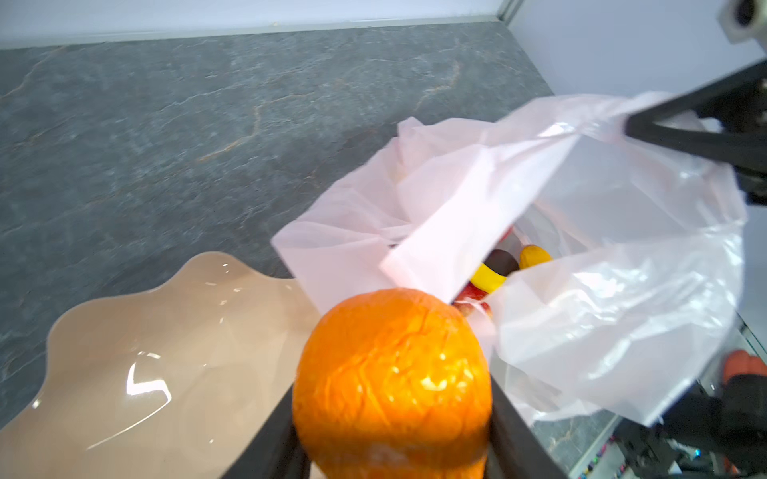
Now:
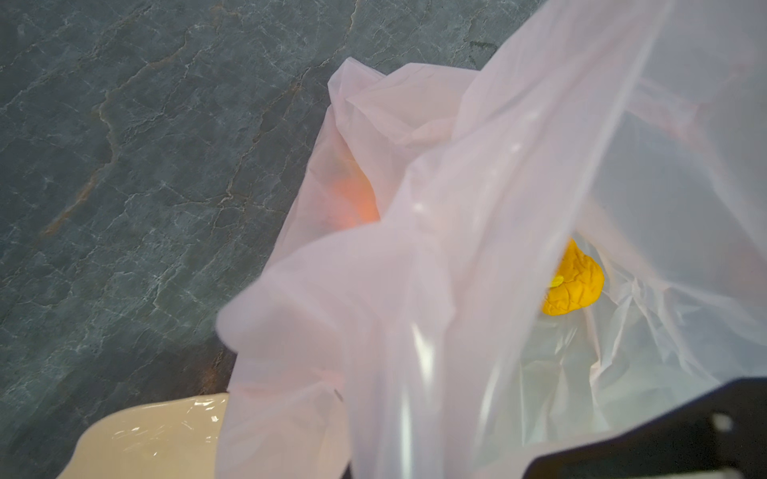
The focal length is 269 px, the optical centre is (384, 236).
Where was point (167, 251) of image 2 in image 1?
[262, 195]
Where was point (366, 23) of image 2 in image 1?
[425, 109]
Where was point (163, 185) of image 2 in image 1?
[275, 157]
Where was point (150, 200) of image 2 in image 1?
[264, 162]
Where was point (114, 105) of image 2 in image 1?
[265, 109]
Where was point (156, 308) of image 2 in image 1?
[241, 226]
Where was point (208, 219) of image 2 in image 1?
[294, 185]
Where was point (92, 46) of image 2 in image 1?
[266, 79]
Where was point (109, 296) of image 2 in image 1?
[217, 208]
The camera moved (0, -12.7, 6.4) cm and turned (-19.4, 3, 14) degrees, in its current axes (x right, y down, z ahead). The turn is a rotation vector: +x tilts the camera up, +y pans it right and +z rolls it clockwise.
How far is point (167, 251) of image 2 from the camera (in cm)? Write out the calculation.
In image 1: (262, 195)
Lens distortion: small
Corrected for the turn = (262, 195) rotated by (19.4, -3, -14) degrees = (212, 130)
Parallax in y = 130 - 251 = -121 px
Pixels from centre = 130 - 236 = -106 px
Depth = (focal length * move down - pixels from centre * move ahead) / parallax = (269 * (-12.7) - (-106) * 6.4) / (-121) = (-3416.3 - (-678.4)) / (-121) = -2737.9 / (-121) = 22.6 cm
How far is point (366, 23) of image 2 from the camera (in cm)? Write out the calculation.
In image 1: (425, 109)
Lens distortion: small, but non-square pixels can throw off triangulation
Depth by eye ~ 30.7 cm
